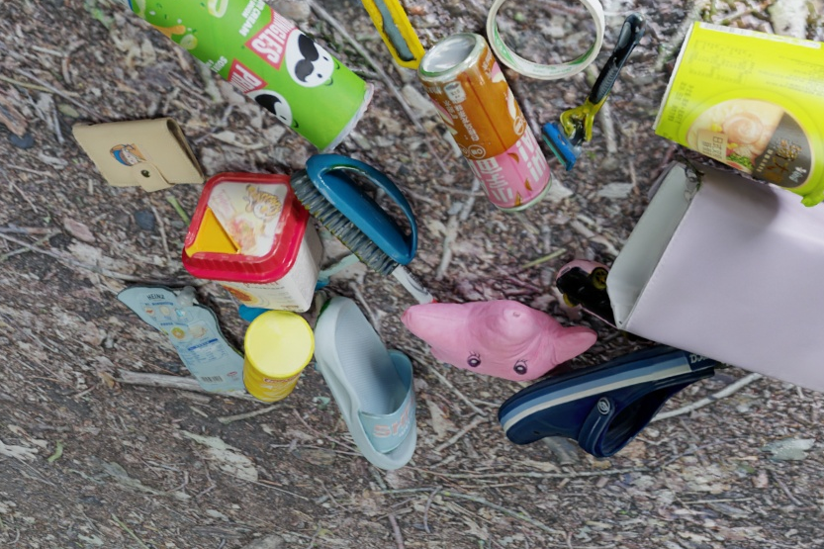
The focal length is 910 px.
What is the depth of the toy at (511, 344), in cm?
92.0
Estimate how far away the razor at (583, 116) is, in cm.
69.2
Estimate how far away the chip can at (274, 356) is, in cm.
102.4
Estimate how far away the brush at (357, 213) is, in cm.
84.7
